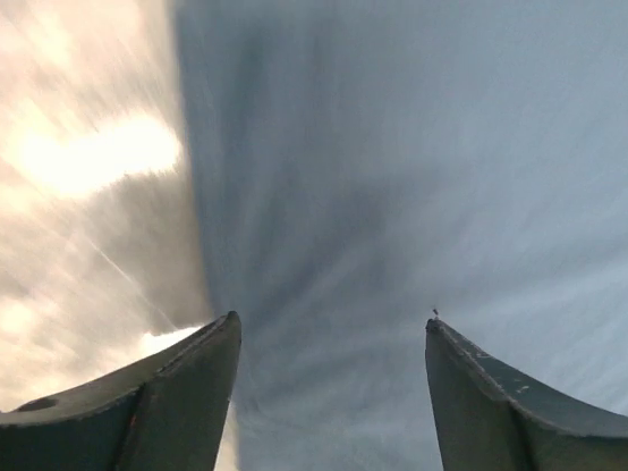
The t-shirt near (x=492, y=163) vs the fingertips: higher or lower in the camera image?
Higher

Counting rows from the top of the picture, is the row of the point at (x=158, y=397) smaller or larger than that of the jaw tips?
Larger

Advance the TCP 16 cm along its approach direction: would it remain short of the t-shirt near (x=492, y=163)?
No

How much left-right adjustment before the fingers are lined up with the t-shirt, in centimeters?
Right 6.5 cm

